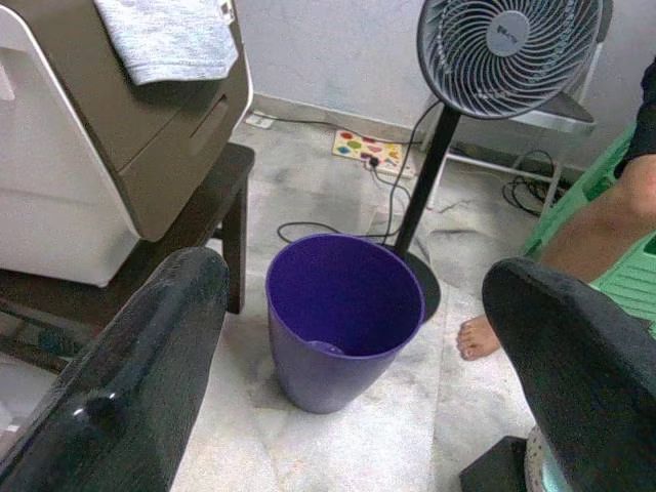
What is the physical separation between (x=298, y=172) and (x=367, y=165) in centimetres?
25.9

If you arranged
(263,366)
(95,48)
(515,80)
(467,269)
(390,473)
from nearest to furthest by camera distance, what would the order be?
(95,48)
(515,80)
(390,473)
(263,366)
(467,269)

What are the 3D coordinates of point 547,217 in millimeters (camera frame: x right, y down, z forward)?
(631, -83, 1206)

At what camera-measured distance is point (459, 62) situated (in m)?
0.63

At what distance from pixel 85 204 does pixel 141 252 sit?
14.9cm

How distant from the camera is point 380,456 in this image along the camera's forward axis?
0.80m

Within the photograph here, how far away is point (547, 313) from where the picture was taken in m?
0.08

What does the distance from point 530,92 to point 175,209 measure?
54.4 centimetres

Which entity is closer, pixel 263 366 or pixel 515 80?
pixel 515 80

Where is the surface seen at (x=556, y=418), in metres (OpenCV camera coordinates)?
(0.041, 0.032, 0.076)

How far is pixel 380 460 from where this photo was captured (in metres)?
0.79

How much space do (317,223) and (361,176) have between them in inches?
12.10

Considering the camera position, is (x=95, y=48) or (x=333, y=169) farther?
(x=333, y=169)

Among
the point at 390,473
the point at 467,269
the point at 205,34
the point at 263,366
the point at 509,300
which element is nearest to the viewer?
the point at 509,300

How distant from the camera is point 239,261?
84.4 centimetres

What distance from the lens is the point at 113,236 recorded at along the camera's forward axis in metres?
0.39

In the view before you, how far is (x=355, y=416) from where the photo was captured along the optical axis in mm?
842

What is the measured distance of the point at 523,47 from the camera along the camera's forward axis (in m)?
0.60

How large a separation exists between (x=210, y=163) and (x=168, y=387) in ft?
1.42

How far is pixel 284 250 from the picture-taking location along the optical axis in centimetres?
71.9

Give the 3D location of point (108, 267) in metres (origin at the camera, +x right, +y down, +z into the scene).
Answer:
(-0.233, 0.022, 0.435)

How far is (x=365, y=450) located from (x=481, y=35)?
29.19 inches

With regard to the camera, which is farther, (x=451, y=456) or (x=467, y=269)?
(x=467, y=269)
